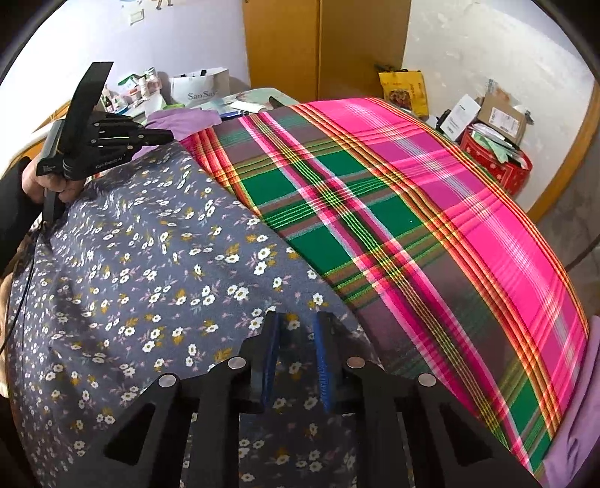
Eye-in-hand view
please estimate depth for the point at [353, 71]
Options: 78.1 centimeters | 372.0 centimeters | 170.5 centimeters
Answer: 78.1 centimeters
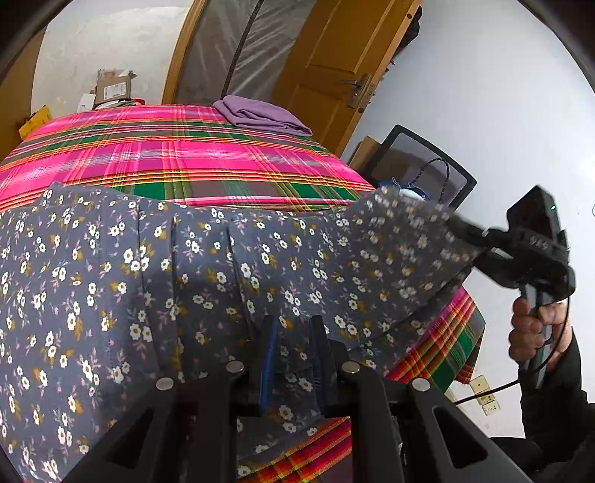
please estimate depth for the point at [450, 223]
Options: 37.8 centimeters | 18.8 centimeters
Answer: 18.8 centimeters
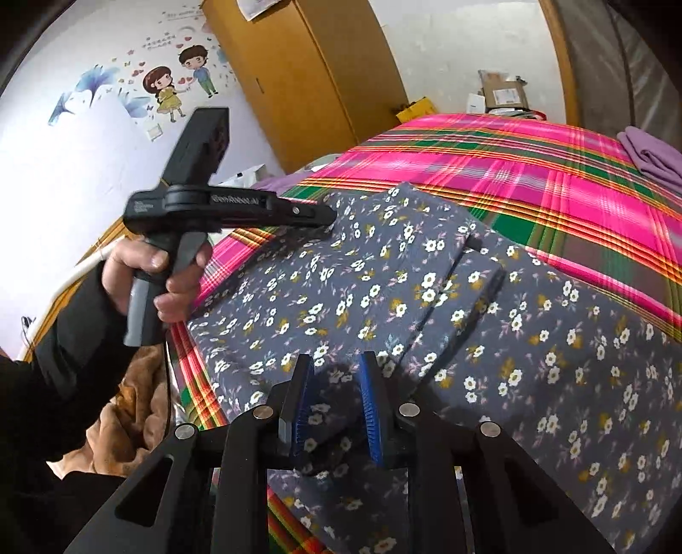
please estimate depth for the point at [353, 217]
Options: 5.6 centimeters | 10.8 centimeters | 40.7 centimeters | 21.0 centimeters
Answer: 21.0 centimeters
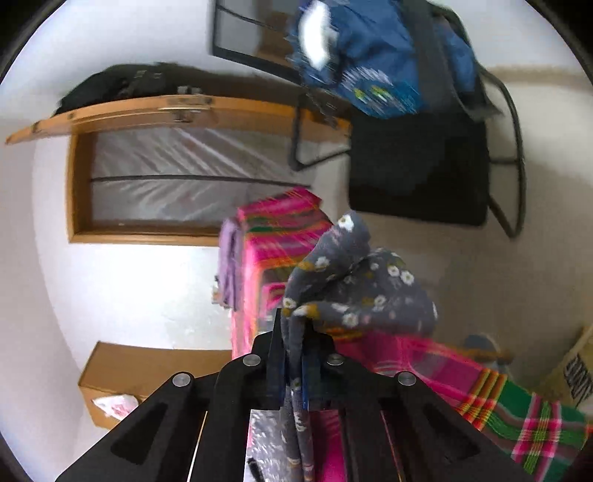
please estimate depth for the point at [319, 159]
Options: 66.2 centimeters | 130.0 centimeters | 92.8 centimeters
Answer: 66.2 centimeters
